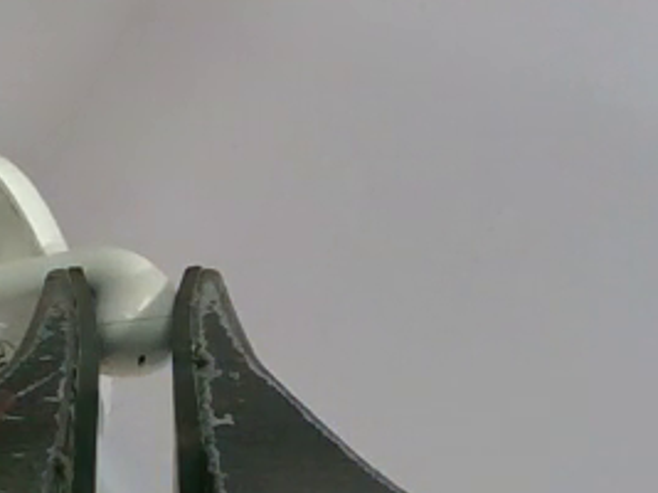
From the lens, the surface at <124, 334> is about 11.5 cm away.
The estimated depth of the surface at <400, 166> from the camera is 62.3 cm.
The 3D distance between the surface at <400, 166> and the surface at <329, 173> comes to 4.3 cm.
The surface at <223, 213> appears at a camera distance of 66.0 cm.
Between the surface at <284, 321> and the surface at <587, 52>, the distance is 23.8 cm.
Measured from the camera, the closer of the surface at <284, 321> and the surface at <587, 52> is the surface at <587, 52>.
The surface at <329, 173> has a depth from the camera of 63.5 cm.
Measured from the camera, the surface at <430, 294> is 63.8 cm away.
